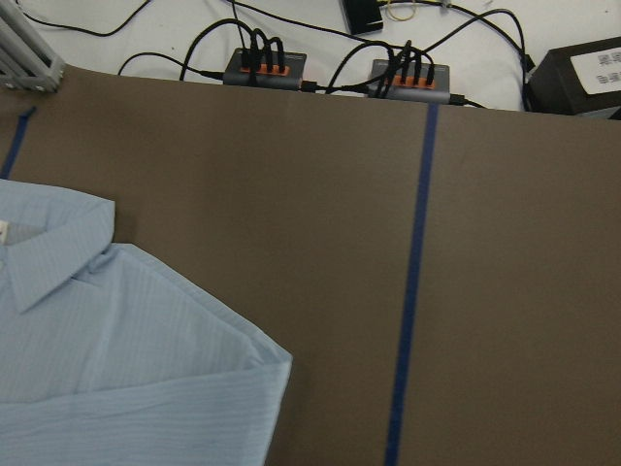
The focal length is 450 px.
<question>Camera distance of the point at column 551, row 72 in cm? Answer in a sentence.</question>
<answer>From the lens, the point at column 551, row 72 is about 48.3 cm away.</answer>
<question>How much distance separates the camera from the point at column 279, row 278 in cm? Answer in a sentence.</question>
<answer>The image puts the point at column 279, row 278 at a depth of 39.2 cm.</answer>
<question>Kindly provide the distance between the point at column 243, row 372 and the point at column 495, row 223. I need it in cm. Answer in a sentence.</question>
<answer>The actual distance between the point at column 243, row 372 and the point at column 495, row 223 is close to 25.1 cm.</answer>
